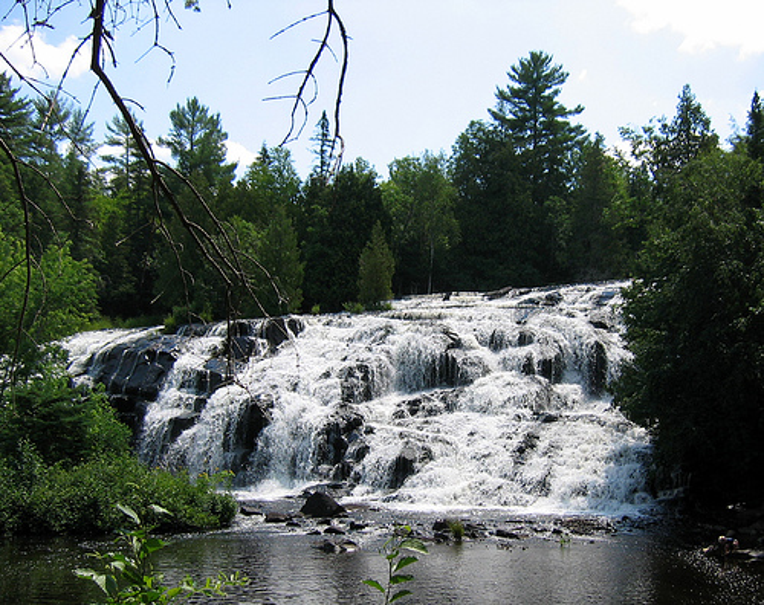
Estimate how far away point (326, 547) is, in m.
11.80
